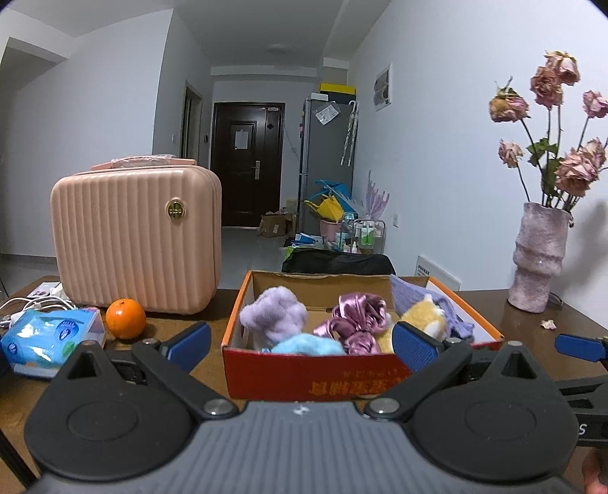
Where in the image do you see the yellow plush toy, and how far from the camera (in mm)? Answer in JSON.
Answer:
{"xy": [422, 317], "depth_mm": 291}

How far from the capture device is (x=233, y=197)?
4.56 m

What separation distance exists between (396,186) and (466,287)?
97.0cm

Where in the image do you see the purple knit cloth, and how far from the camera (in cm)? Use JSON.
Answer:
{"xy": [409, 295], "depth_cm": 34.5}

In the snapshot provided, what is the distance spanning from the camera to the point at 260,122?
4256 mm

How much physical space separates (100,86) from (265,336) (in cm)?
309.6

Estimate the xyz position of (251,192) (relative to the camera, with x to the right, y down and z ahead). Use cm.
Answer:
(-84.2, -101.8, 458.3)

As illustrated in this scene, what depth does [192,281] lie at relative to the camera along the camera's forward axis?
399 mm

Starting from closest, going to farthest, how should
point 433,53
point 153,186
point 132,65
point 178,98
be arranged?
point 153,186 < point 433,53 < point 132,65 < point 178,98

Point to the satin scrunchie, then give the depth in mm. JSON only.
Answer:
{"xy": [355, 319], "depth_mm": 320}

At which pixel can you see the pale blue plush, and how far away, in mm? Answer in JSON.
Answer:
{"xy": [304, 347], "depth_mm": 257}

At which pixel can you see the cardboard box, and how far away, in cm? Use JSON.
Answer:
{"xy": [304, 374], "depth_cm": 26.0}

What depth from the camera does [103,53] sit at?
1.80 metres

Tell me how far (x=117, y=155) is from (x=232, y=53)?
90.44 inches

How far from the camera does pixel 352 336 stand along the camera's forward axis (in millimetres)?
307

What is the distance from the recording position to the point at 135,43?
1.84 metres

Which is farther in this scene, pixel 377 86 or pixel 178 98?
pixel 178 98

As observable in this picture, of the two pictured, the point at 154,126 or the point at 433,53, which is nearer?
the point at 433,53

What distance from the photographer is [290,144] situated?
4.42 metres

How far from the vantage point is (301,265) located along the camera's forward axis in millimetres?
1229

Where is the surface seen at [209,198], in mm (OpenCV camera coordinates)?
(-136, -81, 392)

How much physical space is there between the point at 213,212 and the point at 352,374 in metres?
0.31

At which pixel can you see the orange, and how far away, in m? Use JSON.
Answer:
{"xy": [125, 318], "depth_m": 0.329}
